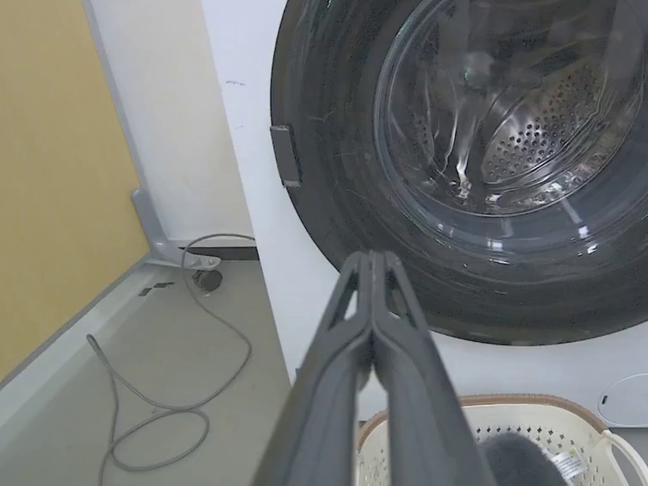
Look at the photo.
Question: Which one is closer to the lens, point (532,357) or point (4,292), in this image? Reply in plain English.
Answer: The nearer one is point (532,357).

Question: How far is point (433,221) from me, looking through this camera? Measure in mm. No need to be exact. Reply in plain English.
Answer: About 491 mm from the camera.

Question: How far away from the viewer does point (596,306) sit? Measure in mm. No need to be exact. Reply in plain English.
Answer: The camera is 419 mm from point (596,306).

